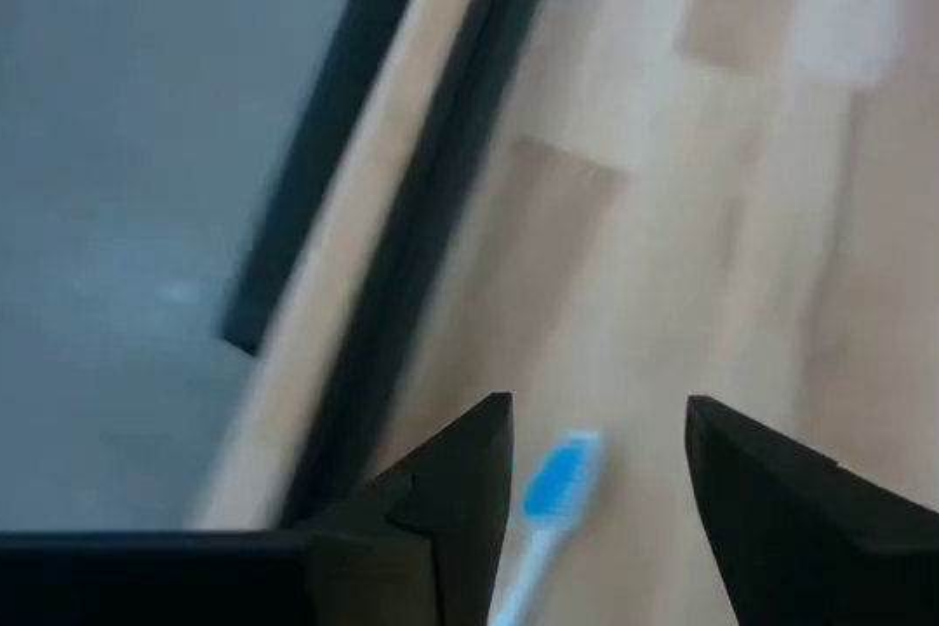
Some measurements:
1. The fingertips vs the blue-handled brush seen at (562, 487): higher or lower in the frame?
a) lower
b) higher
b) higher
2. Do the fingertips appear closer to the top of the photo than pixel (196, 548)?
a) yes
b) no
a) yes
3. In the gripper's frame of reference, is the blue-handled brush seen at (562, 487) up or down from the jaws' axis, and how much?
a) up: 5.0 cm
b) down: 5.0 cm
b) down: 5.0 cm
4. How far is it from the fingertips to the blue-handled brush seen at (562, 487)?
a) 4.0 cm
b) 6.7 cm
b) 6.7 cm
